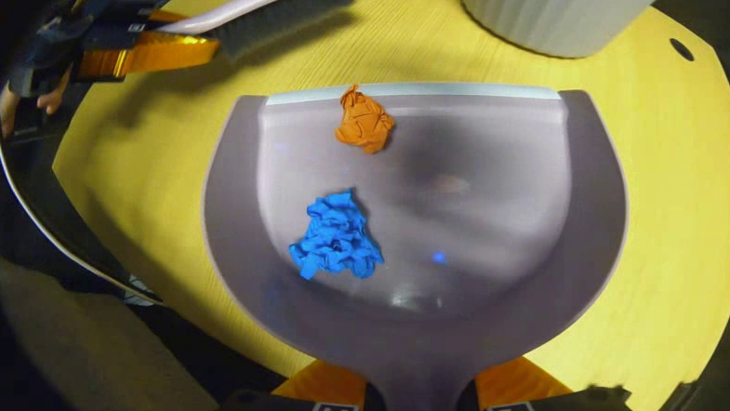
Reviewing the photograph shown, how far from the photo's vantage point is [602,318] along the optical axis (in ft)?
0.544

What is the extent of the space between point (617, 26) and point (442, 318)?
0.948 feet

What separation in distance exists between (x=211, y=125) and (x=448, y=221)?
256 millimetres

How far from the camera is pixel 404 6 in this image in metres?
0.260

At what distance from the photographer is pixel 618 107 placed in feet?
0.629

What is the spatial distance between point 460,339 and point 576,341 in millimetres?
144

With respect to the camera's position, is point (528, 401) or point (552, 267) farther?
point (552, 267)

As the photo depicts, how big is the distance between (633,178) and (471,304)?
0.660 feet

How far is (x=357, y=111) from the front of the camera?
15.5 cm

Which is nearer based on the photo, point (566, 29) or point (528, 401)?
point (528, 401)

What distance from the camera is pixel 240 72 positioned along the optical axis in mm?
277

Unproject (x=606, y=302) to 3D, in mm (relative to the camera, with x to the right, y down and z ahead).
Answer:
(189, 92, 167)

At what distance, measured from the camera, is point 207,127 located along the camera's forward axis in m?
0.267

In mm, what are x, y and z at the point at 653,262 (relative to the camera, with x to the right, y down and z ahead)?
(245, 60, 161)

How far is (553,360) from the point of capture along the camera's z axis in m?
0.169

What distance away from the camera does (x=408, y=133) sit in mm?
157

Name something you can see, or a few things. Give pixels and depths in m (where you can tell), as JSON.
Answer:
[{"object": "orange ball", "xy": [365, 122], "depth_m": 0.154}, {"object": "broom", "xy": [267, 8]}, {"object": "dustpan", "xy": [471, 213], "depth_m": 0.146}, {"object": "blue ball", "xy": [336, 236], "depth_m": 0.153}]

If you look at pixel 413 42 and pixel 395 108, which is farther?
pixel 413 42
